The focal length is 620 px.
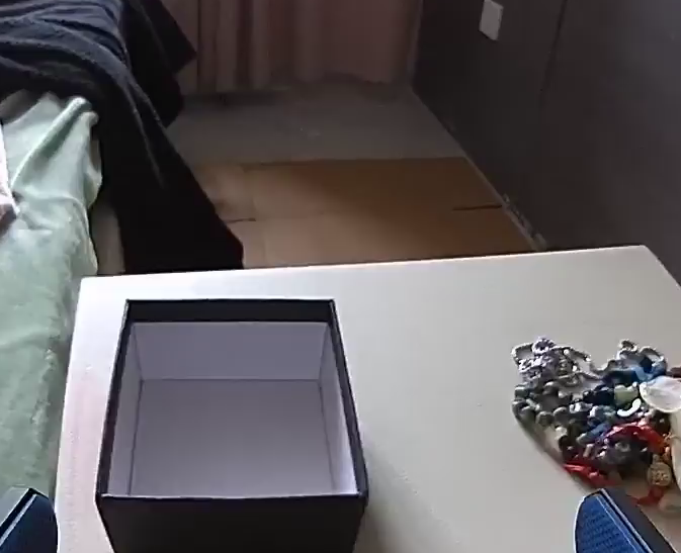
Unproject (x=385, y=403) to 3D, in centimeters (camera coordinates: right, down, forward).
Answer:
(2.4, 6.8, 32.7)

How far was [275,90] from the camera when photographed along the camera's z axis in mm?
1688

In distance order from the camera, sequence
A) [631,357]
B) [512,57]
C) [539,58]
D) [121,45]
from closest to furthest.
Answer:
[631,357] → [121,45] → [539,58] → [512,57]

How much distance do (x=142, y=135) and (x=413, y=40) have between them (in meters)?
1.185

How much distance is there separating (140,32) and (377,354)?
92.5cm

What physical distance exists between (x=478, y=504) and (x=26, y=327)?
281 mm

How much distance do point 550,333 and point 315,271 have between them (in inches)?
6.21

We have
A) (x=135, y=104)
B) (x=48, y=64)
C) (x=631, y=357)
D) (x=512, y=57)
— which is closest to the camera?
(x=631, y=357)

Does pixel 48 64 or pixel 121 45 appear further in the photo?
pixel 121 45

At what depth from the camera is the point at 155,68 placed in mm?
1083

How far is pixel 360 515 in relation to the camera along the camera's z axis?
223mm

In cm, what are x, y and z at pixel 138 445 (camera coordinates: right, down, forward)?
(-9.8, 8.1, 28.3)

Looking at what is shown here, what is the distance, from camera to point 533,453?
0.307 meters

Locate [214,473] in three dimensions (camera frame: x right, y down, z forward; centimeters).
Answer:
(-5.8, 9.1, 27.5)

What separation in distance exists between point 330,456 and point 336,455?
0.89 inches

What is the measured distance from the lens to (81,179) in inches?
20.84

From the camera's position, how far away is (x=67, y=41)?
0.647m

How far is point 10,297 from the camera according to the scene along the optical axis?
0.368 metres

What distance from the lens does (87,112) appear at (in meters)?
0.621

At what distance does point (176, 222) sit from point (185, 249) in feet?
0.176

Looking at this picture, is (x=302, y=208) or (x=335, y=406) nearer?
(x=335, y=406)

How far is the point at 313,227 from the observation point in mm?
1214

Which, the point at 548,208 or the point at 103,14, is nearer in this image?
the point at 103,14
